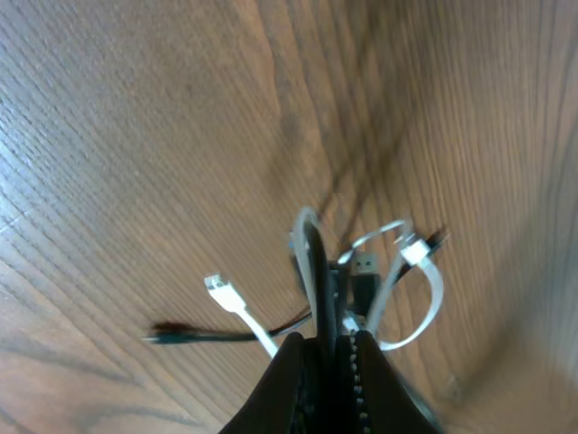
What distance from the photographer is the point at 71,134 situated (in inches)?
8.06

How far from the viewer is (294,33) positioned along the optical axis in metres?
0.212

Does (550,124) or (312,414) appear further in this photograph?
(550,124)

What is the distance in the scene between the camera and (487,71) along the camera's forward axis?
262mm

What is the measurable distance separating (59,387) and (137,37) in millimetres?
232

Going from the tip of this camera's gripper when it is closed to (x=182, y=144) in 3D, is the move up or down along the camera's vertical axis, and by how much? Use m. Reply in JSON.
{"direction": "up", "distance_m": 0.074}

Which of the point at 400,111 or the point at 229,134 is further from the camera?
the point at 400,111

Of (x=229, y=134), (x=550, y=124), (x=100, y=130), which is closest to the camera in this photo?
(x=100, y=130)

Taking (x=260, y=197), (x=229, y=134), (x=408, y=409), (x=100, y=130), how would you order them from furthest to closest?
(x=260, y=197) > (x=229, y=134) > (x=100, y=130) > (x=408, y=409)

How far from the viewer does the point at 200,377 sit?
31.7cm

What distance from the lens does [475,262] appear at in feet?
1.189

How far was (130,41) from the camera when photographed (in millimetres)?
192

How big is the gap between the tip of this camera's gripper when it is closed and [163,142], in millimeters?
165

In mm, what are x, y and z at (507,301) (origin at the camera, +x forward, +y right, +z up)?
(419, 249, -97)

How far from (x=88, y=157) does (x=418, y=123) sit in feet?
0.666

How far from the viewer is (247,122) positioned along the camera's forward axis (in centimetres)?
22.8

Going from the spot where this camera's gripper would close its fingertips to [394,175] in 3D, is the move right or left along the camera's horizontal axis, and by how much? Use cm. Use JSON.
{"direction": "right", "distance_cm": 6.8}

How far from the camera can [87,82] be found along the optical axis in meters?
0.196

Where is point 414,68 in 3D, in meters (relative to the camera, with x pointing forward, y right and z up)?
(0.244, 0.081, 0.096)

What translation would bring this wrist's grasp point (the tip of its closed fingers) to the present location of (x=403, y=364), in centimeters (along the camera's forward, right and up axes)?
(31.3, 11.4, -12.4)

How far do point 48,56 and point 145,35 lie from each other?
42 mm

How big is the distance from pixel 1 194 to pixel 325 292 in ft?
0.635

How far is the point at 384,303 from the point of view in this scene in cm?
34.6

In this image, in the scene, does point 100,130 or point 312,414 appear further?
point 100,130

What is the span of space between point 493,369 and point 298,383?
0.527 meters

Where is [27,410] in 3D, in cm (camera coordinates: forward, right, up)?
(27.9, -17.4, -12.9)

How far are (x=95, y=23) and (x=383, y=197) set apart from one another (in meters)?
0.201
